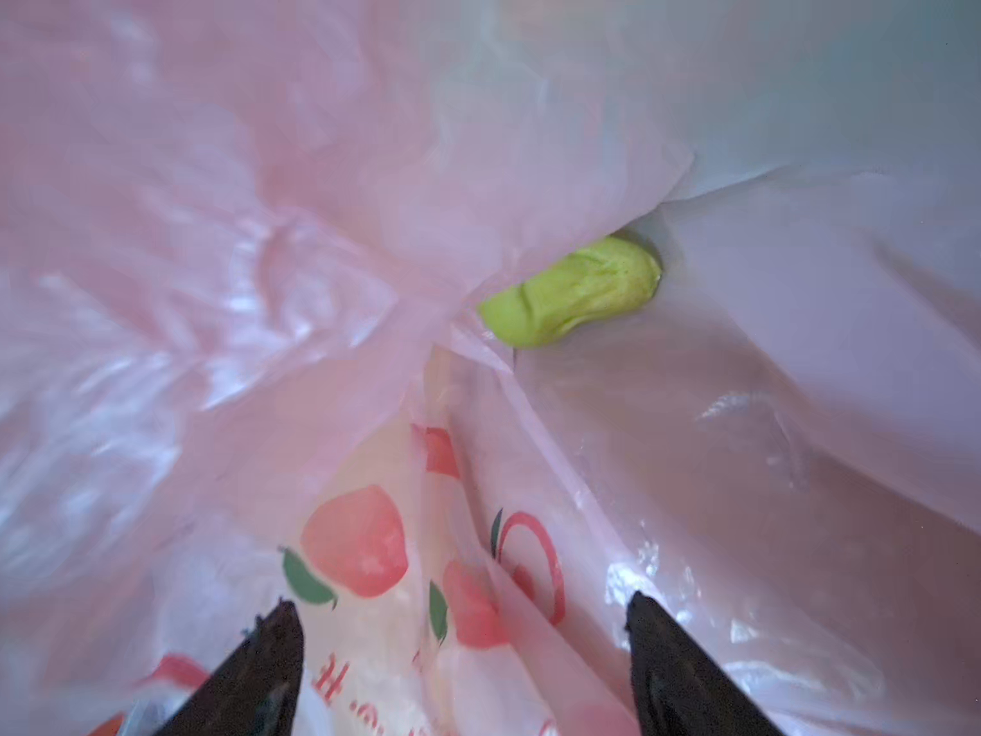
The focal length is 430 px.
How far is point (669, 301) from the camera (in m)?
0.202
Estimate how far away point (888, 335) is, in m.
0.146
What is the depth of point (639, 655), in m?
0.089
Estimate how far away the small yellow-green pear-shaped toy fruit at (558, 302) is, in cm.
19.8
